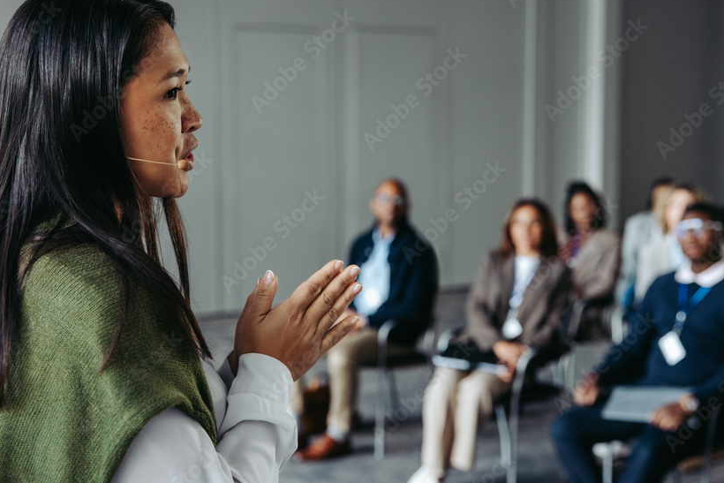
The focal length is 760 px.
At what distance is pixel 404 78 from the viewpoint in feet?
26.7

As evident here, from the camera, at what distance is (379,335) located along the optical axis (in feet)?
13.7

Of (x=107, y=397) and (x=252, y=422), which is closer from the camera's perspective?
(x=107, y=397)

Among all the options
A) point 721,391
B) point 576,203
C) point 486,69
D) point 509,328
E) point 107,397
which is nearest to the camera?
point 107,397

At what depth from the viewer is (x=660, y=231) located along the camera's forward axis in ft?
18.2

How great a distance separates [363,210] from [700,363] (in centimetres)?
522

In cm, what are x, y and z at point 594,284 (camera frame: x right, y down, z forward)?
(149, 28, 490)

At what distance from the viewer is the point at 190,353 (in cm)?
87

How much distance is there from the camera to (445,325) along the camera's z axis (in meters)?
7.07

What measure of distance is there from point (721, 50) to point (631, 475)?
8427 millimetres

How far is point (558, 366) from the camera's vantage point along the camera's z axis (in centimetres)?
500

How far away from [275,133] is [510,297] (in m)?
4.11

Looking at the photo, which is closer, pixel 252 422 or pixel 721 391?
pixel 252 422

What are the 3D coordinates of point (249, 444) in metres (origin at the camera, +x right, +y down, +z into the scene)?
(-0.14, 0.25, 0.93)

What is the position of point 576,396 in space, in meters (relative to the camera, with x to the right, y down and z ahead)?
(0.90, 0.65, 3.21)

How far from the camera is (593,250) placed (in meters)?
5.03

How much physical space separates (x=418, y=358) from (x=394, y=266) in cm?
55

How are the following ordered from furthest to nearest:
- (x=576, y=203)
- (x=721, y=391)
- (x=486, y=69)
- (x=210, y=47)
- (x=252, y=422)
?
(x=486, y=69), (x=210, y=47), (x=576, y=203), (x=721, y=391), (x=252, y=422)

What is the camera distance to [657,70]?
30.6ft

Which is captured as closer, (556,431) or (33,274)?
(33,274)

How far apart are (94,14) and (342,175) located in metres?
7.02

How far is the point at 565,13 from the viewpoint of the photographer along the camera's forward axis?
873cm

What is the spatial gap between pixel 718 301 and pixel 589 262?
194 centimetres
